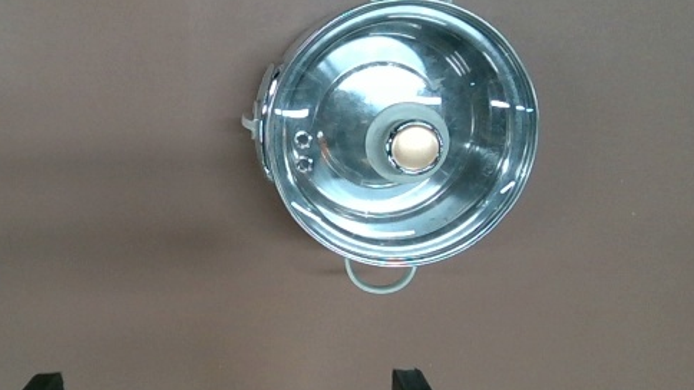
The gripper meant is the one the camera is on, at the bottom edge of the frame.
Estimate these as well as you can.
Query: displacement to the pot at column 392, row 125, fingertip origin, gripper axes
Result: Right 11.7 cm / up 6.9 cm / forward 29.9 cm
